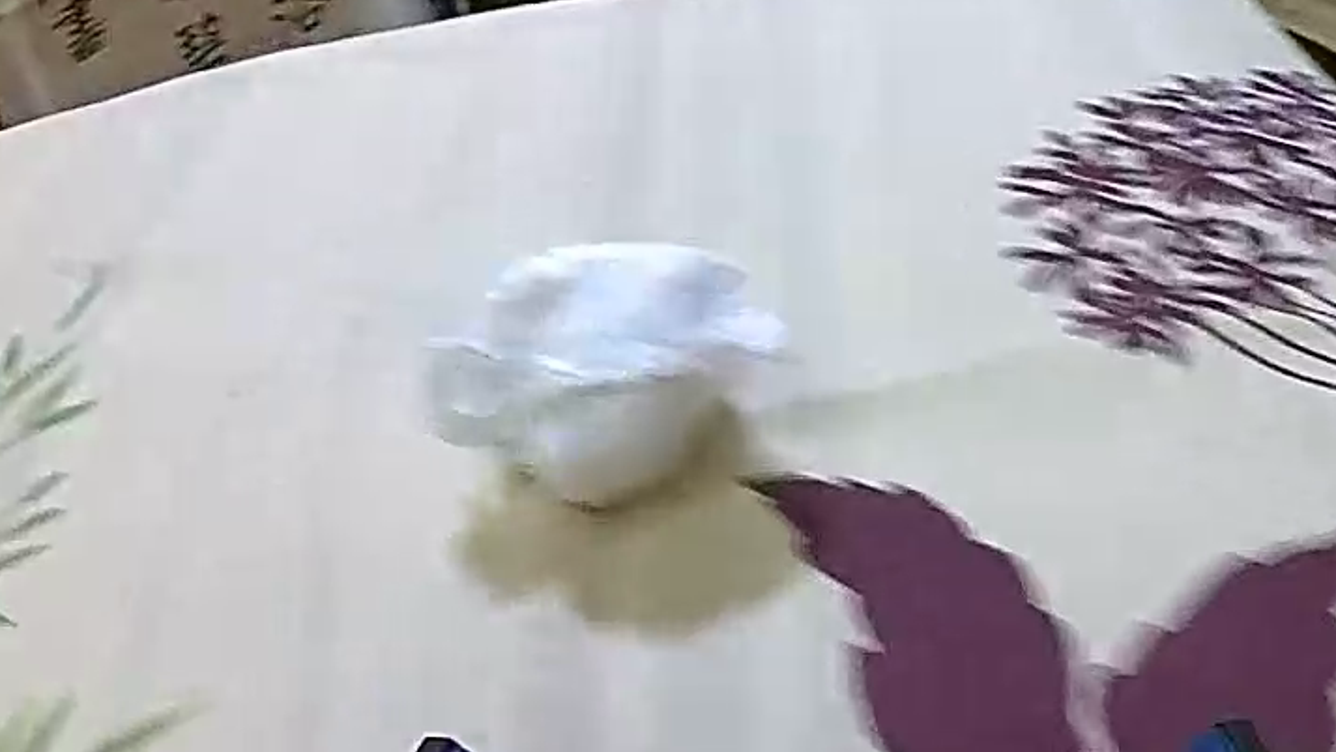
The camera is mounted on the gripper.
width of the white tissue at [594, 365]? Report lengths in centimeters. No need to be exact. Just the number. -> 4
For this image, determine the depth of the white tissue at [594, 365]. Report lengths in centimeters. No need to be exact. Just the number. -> 17
